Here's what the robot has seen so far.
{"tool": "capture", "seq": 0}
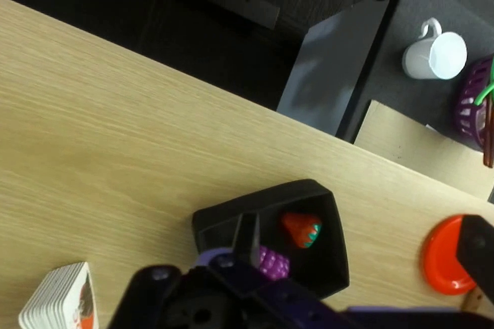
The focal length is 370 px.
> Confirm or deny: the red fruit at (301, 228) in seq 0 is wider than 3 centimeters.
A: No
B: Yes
B
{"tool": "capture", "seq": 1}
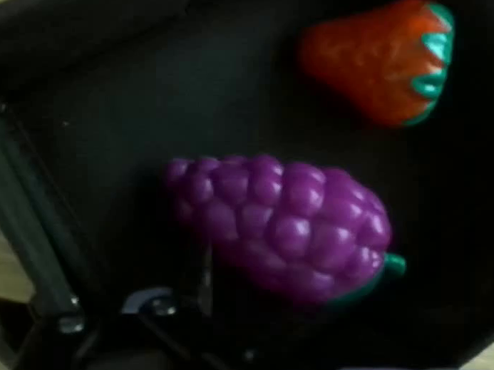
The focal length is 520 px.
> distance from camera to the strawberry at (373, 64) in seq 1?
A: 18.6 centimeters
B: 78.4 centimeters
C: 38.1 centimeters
A
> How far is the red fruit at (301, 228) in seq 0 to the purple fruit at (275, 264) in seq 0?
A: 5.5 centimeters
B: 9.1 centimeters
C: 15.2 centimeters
A
